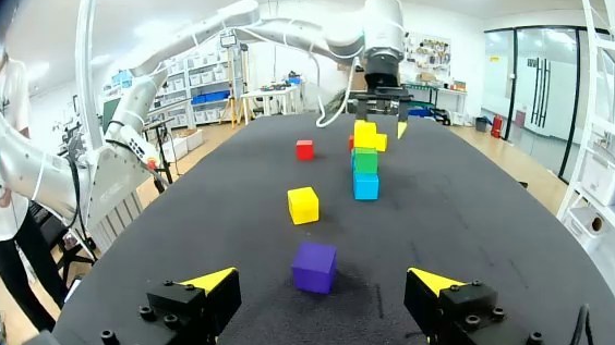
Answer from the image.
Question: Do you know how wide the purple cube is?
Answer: ~1.3 inches

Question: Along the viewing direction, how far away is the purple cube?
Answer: ~6.6 inches

